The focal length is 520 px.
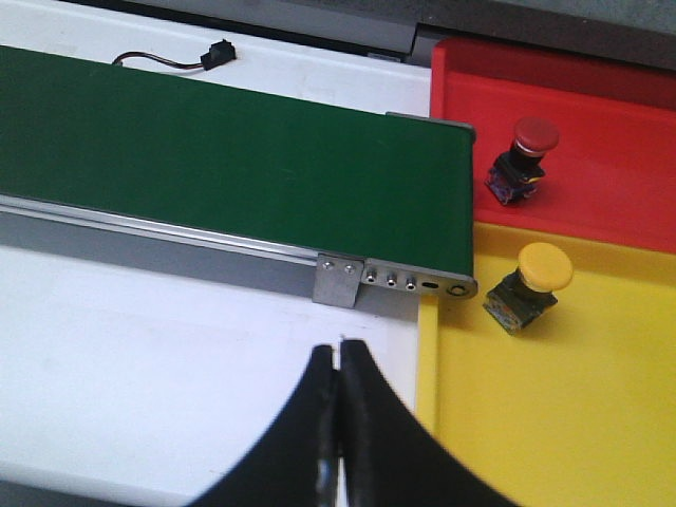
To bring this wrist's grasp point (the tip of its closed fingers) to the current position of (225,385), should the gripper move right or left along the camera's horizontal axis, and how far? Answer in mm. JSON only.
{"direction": "left", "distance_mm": 81}

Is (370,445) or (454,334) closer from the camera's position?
(370,445)

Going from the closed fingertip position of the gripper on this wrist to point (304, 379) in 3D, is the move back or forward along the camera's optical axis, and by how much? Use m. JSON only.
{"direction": "back", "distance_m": 0.022}

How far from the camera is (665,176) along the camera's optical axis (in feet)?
1.738

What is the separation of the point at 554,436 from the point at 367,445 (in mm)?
348

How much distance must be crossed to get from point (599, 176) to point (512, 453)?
299 millimetres

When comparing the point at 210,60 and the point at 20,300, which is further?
the point at 210,60

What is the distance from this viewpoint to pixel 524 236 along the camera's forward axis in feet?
1.436

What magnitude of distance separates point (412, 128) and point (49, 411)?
0.341 m

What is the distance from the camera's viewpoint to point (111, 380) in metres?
0.367

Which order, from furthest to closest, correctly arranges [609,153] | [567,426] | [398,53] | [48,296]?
[398,53] → [609,153] → [48,296] → [567,426]

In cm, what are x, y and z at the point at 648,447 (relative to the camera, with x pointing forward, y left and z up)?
(37.1, -22.2, -14.6)

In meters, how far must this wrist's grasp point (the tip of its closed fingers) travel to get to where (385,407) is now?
0.033

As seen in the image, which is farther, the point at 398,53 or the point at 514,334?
the point at 398,53

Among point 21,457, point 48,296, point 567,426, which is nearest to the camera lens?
point 21,457

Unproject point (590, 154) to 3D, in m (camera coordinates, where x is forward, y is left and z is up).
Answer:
(0.539, -0.263, 0.089)

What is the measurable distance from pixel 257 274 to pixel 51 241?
169 millimetres

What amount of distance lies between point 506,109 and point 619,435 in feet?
1.119

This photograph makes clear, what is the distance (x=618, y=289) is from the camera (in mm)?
447

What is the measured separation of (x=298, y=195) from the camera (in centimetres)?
38.6

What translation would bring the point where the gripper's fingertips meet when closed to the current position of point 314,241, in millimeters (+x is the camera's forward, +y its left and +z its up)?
(249, 17, 32)

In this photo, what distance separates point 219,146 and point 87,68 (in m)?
0.142

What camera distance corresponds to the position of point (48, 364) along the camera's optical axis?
1.212ft

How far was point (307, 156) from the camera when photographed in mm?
409

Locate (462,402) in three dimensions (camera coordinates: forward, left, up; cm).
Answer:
(37.8, -9.2, -11.7)

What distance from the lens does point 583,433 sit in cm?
37.3

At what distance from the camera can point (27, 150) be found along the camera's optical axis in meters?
0.386
